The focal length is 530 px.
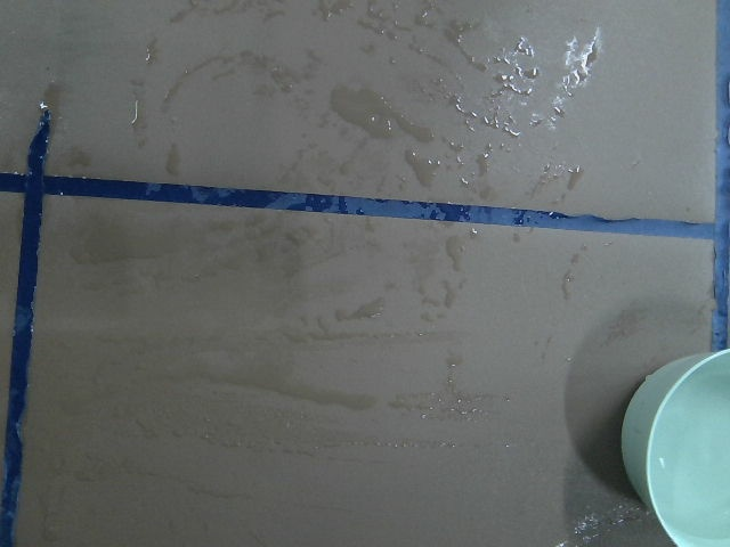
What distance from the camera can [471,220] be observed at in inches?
12.06

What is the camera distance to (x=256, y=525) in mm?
291

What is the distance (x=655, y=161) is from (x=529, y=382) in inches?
5.98

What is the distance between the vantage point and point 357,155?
0.992 feet

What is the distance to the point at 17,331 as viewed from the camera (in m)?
0.285

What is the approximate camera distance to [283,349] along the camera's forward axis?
29.6cm

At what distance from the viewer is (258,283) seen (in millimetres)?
296

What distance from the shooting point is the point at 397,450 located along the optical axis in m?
0.299

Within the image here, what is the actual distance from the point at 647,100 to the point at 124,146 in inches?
11.97

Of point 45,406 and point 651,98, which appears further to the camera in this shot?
point 651,98

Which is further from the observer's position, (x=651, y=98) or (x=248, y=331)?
(x=651, y=98)

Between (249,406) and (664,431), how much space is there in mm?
237

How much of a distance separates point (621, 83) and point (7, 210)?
0.357 metres

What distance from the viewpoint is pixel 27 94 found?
28.9 cm

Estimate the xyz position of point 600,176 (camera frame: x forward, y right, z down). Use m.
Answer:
(0.313, 0.139, -0.059)

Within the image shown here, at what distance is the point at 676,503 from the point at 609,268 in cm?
13.8

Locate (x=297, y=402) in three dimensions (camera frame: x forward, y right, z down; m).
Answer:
(0.295, -0.038, 0.070)

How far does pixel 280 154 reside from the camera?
0.299 metres

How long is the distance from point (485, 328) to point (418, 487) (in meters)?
0.097

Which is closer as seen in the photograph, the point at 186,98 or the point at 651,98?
the point at 186,98

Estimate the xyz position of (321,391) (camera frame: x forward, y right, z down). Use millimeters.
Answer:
(296, -25, 64)
